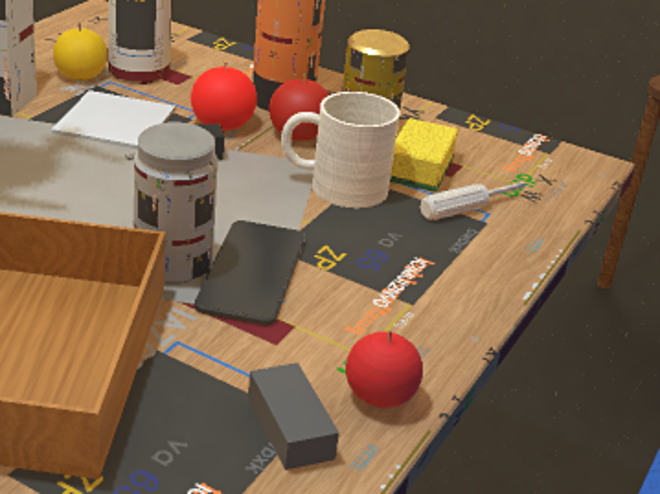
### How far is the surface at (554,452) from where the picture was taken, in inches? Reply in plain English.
74.1 inches or so.

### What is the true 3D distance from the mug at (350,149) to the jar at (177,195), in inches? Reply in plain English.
That's roughly 8.9 inches.

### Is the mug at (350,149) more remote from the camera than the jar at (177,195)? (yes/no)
Yes

